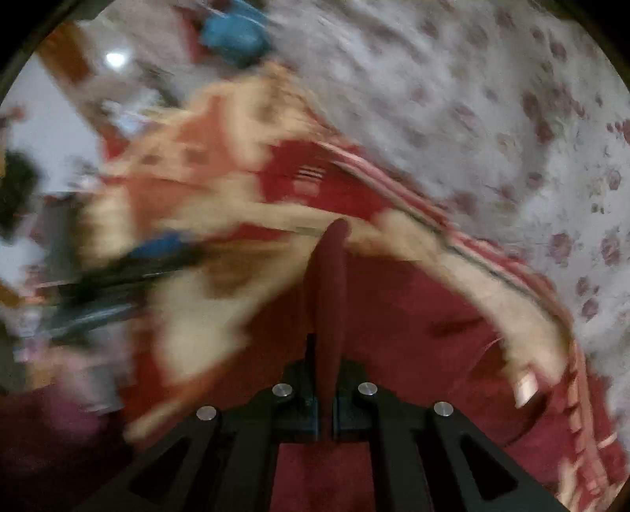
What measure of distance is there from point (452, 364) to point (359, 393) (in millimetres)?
136

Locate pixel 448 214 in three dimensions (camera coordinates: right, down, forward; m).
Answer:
(0.138, -0.068, 0.222)

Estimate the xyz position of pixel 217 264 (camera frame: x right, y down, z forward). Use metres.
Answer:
(-0.127, -0.019, 0.290)

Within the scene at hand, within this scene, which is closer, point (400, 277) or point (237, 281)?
point (400, 277)

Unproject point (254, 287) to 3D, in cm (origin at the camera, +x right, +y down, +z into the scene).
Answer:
(-6.6, 0.9, 25.2)

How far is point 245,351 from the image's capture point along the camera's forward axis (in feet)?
0.726

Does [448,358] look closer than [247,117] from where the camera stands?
Yes

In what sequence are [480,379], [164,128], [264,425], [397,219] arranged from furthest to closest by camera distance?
[164,128] > [397,219] > [480,379] > [264,425]

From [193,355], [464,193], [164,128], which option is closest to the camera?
[464,193]

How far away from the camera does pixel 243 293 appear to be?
0.826 ft

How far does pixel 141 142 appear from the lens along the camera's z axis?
370 mm

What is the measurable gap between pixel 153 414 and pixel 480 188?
0.439m

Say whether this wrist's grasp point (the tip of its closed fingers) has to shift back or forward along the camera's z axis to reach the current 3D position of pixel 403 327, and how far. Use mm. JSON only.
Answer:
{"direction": "forward", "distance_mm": 57}

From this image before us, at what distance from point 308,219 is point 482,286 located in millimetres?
211

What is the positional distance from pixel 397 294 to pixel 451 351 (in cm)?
6.7

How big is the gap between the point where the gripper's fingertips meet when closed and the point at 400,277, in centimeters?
10.3

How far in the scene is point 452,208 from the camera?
22.3 centimetres

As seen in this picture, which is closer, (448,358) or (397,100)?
(448,358)

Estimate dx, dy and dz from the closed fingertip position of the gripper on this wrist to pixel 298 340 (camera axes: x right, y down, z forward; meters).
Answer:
(-0.018, 0.019, 0.086)

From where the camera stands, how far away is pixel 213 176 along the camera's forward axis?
326 millimetres

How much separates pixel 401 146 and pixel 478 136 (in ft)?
0.338

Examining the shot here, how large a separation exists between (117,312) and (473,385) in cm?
33.0

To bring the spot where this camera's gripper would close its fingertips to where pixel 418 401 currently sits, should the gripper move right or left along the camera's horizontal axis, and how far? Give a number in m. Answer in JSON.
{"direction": "right", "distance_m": 0.077}

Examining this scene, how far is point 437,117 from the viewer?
198 millimetres

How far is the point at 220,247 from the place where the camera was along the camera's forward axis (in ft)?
0.988

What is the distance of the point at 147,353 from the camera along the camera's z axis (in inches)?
9.55

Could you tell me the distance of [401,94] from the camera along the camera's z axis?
0.728 ft
